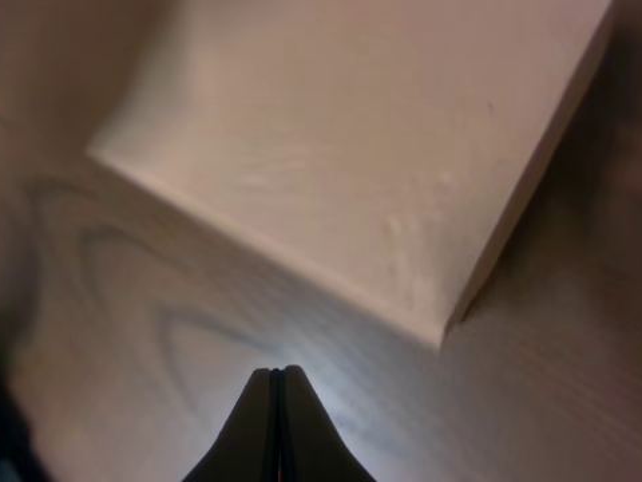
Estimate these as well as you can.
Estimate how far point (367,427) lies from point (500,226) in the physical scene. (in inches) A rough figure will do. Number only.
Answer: 6
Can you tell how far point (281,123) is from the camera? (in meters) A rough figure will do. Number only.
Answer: 0.19
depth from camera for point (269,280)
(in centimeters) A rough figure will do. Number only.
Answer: 29
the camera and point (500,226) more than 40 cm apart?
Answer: no
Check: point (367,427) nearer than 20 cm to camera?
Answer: no
